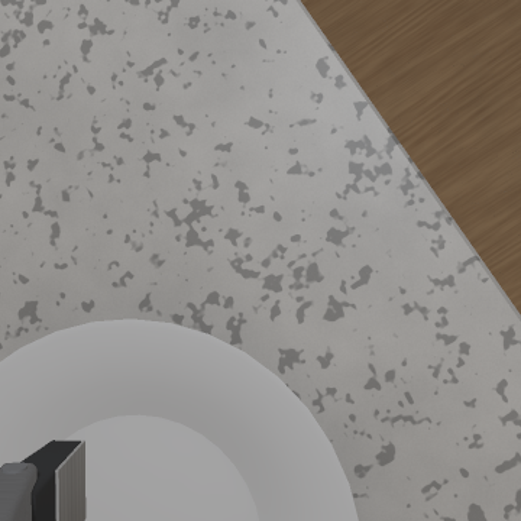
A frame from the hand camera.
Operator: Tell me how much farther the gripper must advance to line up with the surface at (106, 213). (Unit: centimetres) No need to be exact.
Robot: Approx. 14 cm.
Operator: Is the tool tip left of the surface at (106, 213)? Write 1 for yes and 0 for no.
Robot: 0
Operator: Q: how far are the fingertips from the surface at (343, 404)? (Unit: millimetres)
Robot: Roughly 122 mm.
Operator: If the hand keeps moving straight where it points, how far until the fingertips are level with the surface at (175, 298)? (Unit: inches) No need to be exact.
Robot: About 5 in along the axis.
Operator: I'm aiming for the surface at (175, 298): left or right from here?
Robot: Left, no doubt.
